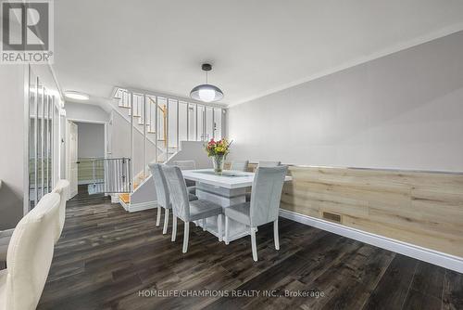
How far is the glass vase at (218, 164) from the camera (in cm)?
291.2
